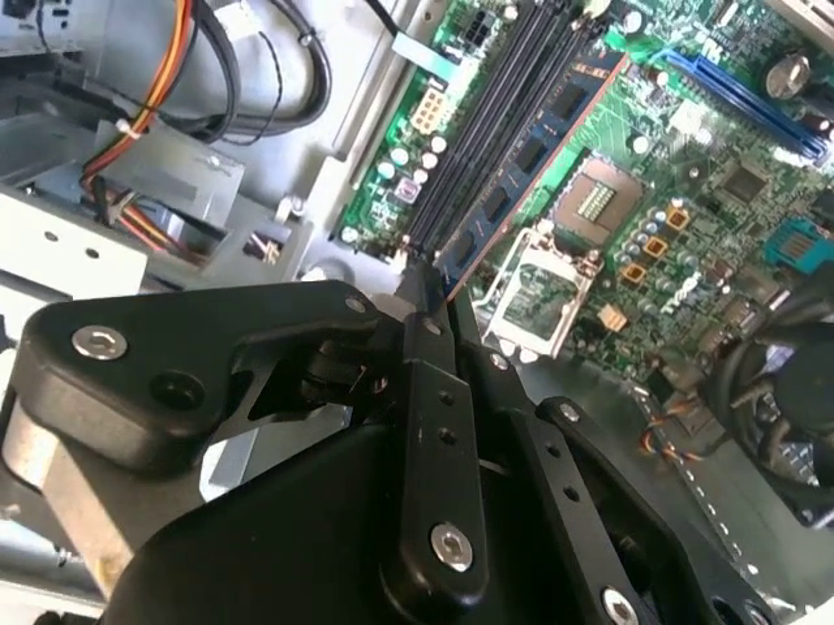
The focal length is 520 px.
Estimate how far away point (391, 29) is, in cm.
23.2
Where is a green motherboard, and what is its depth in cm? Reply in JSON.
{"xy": [696, 189], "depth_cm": 28.1}
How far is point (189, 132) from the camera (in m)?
0.24
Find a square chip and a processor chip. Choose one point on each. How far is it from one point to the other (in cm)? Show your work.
Square chip: at (743, 185), depth ≈ 27.9 cm
Processor chip: at (601, 198), depth ≈ 28.1 cm
Gap in the image plane ≈ 7.8 cm
Depth gap = 28.1 − 27.9 = 0.2 cm
Straight-line distance = √(gap in the image plane² + depth gap²) = √(7.8² + 0.2²) = 7.8 cm
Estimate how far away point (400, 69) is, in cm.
25.5
